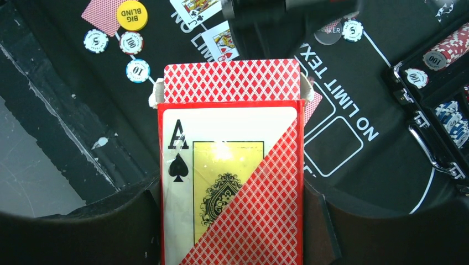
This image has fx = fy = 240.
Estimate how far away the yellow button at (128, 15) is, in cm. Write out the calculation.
Actual size ≈ 5.1 cm
Opposite edges: (116, 15), (147, 15)
Apparent size = 147 - 116 = 31 px
Distance from the camera = focal length * actual size / apparent size = 240 * 5.1 / 31 = 39.5 cm
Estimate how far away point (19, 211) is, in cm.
39.2
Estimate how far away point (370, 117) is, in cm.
42.1
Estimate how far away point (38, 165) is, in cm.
39.4
